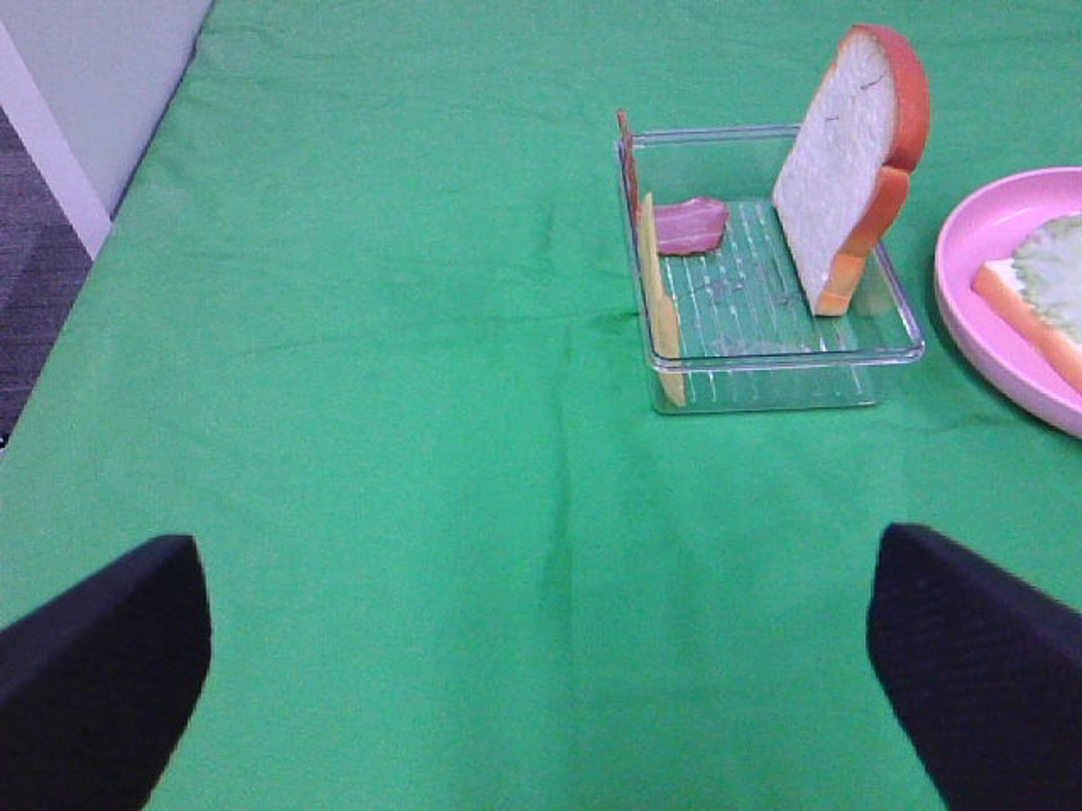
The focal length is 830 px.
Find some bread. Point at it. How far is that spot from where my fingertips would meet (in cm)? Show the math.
Where the fingertips would meet: at (537, 587), depth ≈ 12.1 cm
Bread: at (842, 178), depth ≈ 44.6 cm
Forward = object depth - fingertip depth = 44.6 - 12.1 = 32.5 cm
Right of the fingertips ≈ 16.2 cm
Down from the fingertips ≈ -13.3 cm
Straight-line distance = sqrt(forward^2 + right^2 + down^2) = sqrt(32.5^2 + 16.2^2 + (-13.3)^2) = 38.7 cm
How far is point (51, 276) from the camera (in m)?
1.523
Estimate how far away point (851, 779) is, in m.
0.327
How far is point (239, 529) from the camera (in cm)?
40.3
